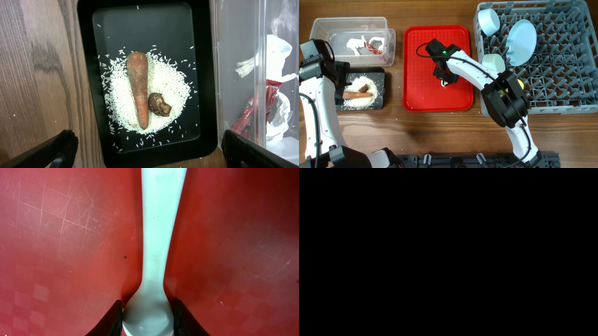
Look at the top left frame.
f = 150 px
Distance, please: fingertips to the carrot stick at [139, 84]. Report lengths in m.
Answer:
Around 0.140 m, I'd say.
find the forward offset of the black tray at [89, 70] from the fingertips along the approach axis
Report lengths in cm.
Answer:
14.6 cm forward.
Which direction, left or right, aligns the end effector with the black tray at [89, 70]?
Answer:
Left!
